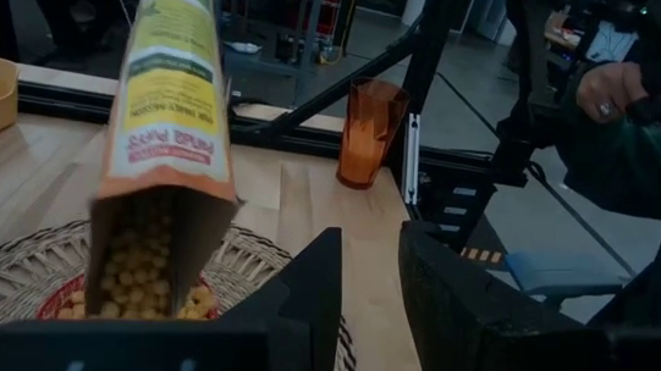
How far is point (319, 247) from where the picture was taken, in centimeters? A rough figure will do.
9

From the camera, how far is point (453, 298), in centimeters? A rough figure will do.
7

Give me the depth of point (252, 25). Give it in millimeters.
3190

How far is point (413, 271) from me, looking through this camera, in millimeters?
91

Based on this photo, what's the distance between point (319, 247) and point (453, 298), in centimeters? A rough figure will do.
3

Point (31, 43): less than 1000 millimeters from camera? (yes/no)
No

